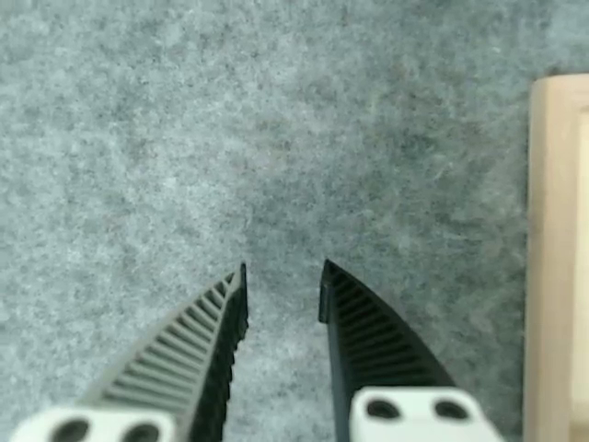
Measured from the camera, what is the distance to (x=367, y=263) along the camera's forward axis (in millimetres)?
127

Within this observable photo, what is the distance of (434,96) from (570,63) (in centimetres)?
3.9

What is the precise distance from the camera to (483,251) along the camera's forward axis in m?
0.125

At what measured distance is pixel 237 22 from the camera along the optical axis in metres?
0.122

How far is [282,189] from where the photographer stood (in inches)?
4.96

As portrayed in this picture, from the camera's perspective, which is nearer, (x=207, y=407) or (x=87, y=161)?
(x=207, y=407)

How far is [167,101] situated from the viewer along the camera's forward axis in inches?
4.90

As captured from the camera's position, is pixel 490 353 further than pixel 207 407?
Yes

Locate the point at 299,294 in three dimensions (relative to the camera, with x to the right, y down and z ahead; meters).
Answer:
(0.002, 0.022, 0.128)

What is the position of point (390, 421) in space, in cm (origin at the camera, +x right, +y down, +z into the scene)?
(1.7, 3.5, 7.4)

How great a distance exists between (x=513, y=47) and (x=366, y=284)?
0.081 m

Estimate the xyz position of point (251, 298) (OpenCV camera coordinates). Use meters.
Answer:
(-0.013, 0.023, 0.129)

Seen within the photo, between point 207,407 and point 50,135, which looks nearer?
point 207,407

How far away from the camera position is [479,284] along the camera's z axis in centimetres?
12.6

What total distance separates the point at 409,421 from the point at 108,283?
0.100m

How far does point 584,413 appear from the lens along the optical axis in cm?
12.5

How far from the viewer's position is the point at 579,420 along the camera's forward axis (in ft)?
0.412

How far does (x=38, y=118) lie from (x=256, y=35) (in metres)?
0.070

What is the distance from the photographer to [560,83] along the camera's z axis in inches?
4.46

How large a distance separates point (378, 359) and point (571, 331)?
2.76 inches

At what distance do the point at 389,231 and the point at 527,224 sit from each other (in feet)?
0.132
